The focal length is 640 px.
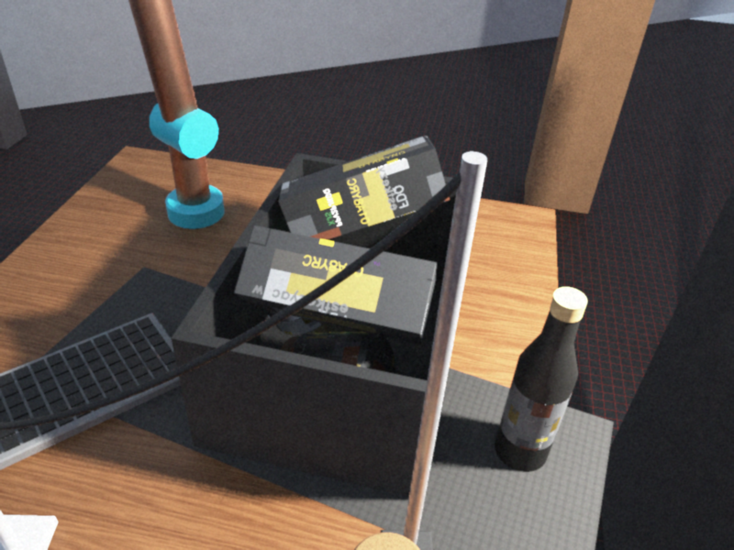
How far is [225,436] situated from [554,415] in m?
0.347

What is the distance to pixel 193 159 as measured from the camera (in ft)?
3.215

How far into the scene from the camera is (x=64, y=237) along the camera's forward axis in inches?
39.60

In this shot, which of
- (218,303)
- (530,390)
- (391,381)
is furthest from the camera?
(218,303)

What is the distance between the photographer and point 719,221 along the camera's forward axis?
1084 millimetres

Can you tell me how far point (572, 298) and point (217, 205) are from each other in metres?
0.635

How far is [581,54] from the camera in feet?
6.897

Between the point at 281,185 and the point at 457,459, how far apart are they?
0.402 m

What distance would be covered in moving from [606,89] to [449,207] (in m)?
1.541

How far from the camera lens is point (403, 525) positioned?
65.7 centimetres

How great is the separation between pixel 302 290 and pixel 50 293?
46.1 cm

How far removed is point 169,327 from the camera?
86.2 centimetres

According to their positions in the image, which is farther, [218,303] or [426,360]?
[426,360]

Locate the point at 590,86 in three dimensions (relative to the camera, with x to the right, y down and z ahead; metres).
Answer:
(0.750, -0.633, 2.160)

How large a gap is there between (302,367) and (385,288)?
115 millimetres

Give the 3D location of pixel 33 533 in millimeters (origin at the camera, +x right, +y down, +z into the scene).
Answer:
(-320, 248, 618)

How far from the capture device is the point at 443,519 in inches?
26.17

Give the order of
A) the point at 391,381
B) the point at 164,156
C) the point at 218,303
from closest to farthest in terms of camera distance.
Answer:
the point at 391,381
the point at 218,303
the point at 164,156

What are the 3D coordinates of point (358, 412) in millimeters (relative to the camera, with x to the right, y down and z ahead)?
(-8, 132, 616)

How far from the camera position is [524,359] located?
640mm

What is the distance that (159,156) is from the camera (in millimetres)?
1214

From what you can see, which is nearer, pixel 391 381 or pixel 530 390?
pixel 391 381

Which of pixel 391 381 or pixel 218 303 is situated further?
pixel 218 303
